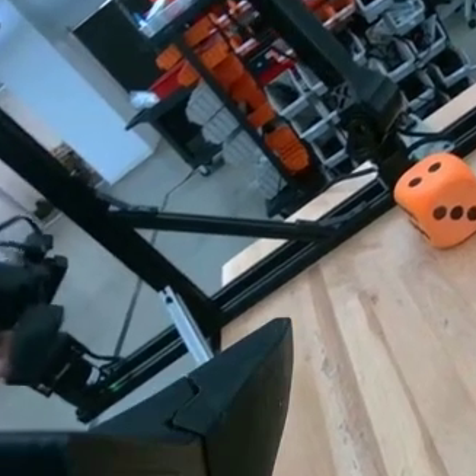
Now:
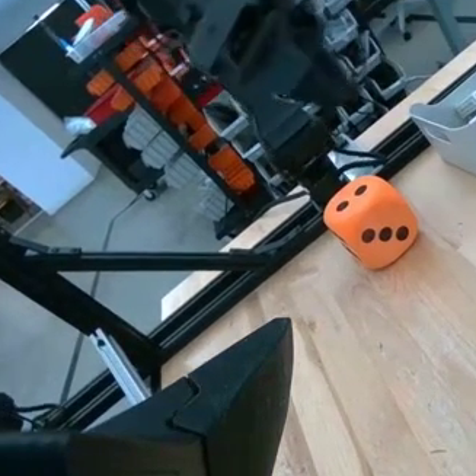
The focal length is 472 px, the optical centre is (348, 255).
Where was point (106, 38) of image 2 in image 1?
[178, 14]
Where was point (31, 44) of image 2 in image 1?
[104, 20]
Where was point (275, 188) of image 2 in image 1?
[329, 170]
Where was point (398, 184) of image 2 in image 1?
[471, 164]
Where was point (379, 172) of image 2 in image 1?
[452, 151]
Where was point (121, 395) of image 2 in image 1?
[184, 351]
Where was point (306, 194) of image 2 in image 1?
[373, 171]
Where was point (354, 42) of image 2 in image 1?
[419, 27]
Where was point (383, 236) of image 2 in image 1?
[454, 215]
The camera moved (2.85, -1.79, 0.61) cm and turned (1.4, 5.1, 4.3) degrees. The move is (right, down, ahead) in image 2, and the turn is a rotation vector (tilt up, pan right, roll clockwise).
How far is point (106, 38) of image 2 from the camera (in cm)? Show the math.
In image 1: (178, 14)
Lens distortion: small
With the camera's turn undone = (178, 14) rotated by (-1.4, -5.1, -4.3) degrees = (113, 35)
Shift in x = 113 − 106 = 7 px, too small to triangulate
Depth by eye ≈ 215.3 cm
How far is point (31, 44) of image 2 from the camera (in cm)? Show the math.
In image 1: (104, 20)
Lens distortion: small
With the camera's turn undone = (104, 20) rotated by (-1.4, -5.1, -4.3) degrees = (34, 43)
Shift in x = 34 − 31 = 3 px, too small to triangulate
Depth by eye ≈ 345.6 cm
